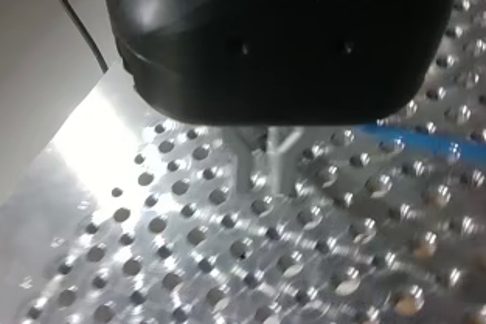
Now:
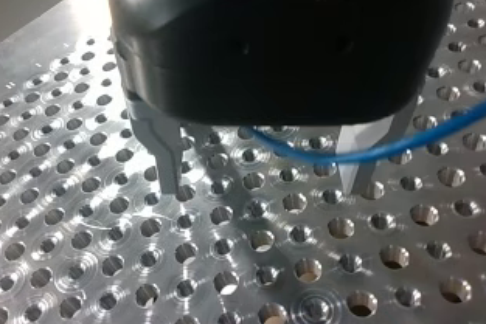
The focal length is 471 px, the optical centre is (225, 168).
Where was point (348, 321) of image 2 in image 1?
out of view
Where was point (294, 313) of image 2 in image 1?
out of view
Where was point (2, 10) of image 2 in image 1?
out of view
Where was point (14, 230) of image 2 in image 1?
out of view
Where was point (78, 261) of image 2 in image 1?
out of view
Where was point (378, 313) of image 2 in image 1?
out of view
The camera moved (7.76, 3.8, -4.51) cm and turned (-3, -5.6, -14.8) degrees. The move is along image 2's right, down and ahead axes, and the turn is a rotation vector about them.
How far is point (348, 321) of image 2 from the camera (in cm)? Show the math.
Same point in image 1: out of view, so can't triangulate
Depth ≈ 14.6 cm
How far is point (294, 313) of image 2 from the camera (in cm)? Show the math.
Same point in image 1: out of view, so can't triangulate
Depth ≈ 15.1 cm
